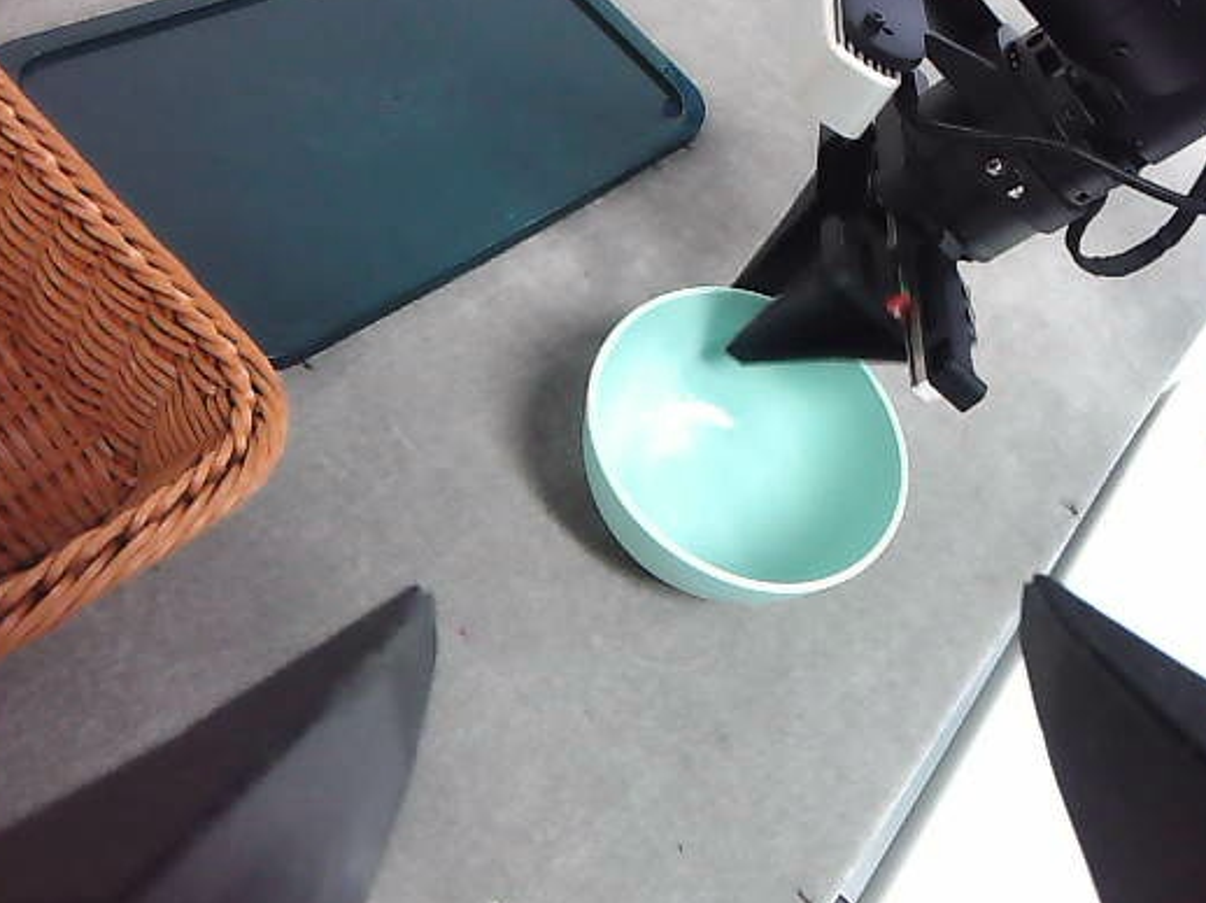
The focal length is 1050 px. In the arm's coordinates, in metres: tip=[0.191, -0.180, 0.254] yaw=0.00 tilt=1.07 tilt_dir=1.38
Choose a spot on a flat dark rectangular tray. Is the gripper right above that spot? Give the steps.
Flat dark rectangular tray: pixel (343, 124)
Spot straight below the gripper: below the image
Error right in the image ~ -0.098 m
Error up in the image ~ 0.295 m
Image right, in the arm's axes = (cos(yaw), sin(yaw)) = (cos(0.00), sin(0.00)) = (1.000, 0.000)
Image up, in the arm's axes = (-sin(yaw), cos(yaw)) = (0.000, 1.000)
Move = error right * image right + error up * image up = -0.098 * (1.000, 0.000) + 0.295 * (0.000, 1.000) = (-0.098, 0.295) m
Goal = tip + move = (0.191, -0.180) + (-0.098, 0.295) = (0.093, 0.115) m
Distance to move = sqrt((-0.098)**2 + 0.295**2) = 0.311 m
Lined up (within 0.02 m)? 0.311 >= 0.02, so no
